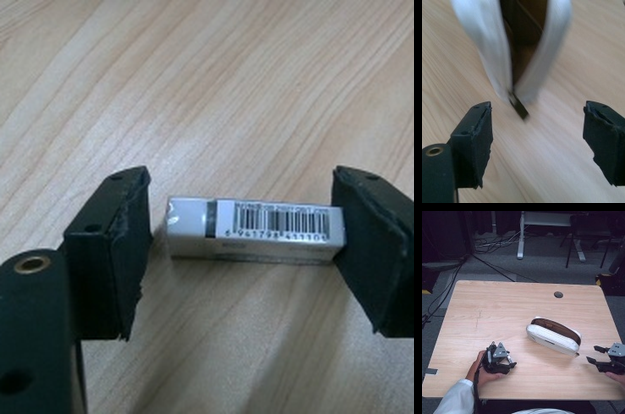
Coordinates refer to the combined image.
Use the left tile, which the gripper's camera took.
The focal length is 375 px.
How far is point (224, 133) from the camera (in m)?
0.124
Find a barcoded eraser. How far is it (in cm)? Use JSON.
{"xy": [256, 230], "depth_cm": 8.6}
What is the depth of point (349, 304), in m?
0.100
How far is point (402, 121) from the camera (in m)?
0.128
